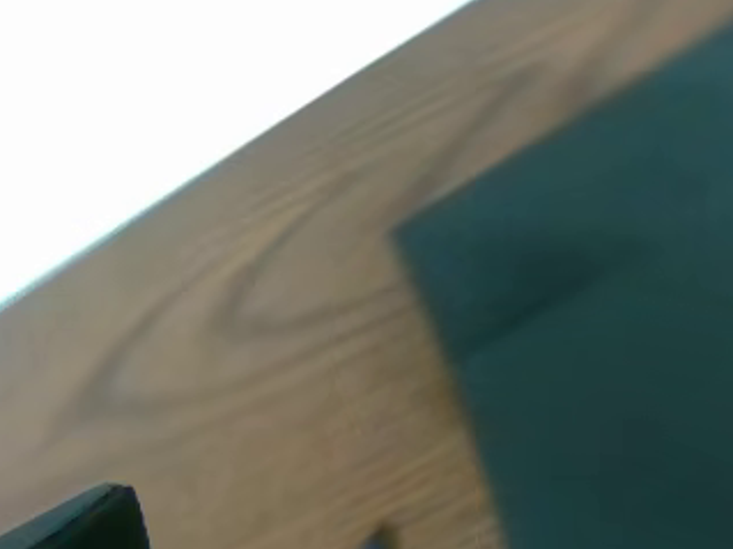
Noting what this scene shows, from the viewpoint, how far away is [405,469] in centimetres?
31.1

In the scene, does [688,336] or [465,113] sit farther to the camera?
[465,113]

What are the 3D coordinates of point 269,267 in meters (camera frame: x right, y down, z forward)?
(-0.047, -0.004, 0.392)

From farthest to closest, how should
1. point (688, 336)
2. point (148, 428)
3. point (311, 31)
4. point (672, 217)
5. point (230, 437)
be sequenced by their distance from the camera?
point (311, 31), point (148, 428), point (230, 437), point (672, 217), point (688, 336)

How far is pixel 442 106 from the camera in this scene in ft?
1.257

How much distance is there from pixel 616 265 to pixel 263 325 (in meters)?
0.175

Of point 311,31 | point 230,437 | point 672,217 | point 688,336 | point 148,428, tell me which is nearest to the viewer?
point 688,336

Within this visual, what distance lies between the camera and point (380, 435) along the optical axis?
0.324 metres

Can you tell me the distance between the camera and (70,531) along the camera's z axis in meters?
0.086

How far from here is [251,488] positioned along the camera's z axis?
0.343 metres

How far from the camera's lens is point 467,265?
33.6 centimetres

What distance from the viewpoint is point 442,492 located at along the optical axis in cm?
29.9

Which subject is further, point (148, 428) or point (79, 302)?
point (79, 302)

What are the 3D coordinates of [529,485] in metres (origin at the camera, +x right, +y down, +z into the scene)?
(0.055, 0.072, 0.248)

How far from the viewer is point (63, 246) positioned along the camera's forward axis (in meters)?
0.499

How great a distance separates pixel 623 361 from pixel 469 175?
5.18 inches

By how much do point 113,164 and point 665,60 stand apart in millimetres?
318

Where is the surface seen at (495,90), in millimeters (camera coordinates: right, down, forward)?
(66, -93, 372)

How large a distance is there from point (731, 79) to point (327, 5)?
227mm

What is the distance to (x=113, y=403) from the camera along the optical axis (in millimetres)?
403

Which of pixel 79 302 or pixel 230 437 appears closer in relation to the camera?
pixel 230 437

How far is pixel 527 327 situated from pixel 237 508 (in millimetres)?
151

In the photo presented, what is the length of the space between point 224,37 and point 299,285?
151 millimetres
